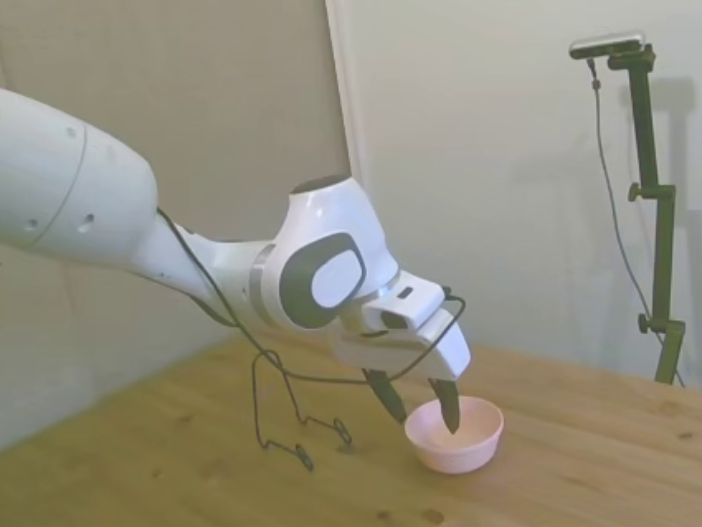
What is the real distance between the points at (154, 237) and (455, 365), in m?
0.340
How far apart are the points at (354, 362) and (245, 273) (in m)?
0.229
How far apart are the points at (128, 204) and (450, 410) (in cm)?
45.5
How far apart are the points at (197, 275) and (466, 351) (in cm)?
30.4
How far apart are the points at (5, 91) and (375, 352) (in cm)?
47.7
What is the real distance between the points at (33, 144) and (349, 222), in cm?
31.5
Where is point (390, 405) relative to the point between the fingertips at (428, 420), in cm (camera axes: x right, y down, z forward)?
-4.9, -1.6, 1.2
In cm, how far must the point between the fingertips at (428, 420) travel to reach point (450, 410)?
6.2
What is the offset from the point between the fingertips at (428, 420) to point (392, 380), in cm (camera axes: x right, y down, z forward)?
-4.7, -4.8, 1.2
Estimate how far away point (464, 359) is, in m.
0.727
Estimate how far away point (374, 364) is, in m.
0.800
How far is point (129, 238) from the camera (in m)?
0.508
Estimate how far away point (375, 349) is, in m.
0.782
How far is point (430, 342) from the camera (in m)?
0.704
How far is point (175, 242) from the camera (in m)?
0.651
